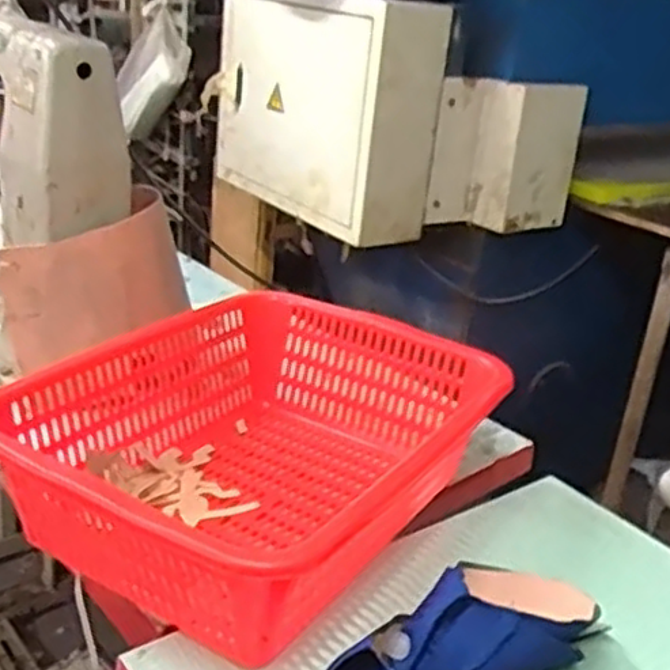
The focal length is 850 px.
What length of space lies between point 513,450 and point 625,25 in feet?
3.438

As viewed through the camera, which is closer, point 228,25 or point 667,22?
point 228,25

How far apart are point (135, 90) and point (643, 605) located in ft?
7.331

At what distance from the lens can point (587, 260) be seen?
5.153ft

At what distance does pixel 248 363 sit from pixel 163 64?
1790mm

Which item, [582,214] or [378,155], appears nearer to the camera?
[378,155]

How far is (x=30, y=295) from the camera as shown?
0.905 m

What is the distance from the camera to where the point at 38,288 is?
0.903m

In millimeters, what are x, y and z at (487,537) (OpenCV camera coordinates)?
(144, 192, 803)

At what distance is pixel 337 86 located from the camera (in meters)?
1.336

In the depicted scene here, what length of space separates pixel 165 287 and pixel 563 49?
0.901m

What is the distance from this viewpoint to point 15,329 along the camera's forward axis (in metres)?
0.914

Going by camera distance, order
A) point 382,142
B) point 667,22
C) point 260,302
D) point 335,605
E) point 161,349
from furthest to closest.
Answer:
1. point 667,22
2. point 382,142
3. point 260,302
4. point 161,349
5. point 335,605

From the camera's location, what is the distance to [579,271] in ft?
5.185

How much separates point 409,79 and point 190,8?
4.423 ft

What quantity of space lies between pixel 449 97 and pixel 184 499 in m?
0.833

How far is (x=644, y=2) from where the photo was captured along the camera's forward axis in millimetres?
1622

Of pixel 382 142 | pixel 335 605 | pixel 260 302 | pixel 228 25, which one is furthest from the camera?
pixel 228 25

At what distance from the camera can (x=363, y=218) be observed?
4.539 ft

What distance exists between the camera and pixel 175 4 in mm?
2409

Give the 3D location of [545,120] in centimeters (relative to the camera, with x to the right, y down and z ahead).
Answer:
(34.3, -35.0, 137.4)

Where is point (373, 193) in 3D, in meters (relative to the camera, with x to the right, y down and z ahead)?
(0.061, -0.228, 1.366)

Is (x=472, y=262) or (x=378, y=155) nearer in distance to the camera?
(x=378, y=155)
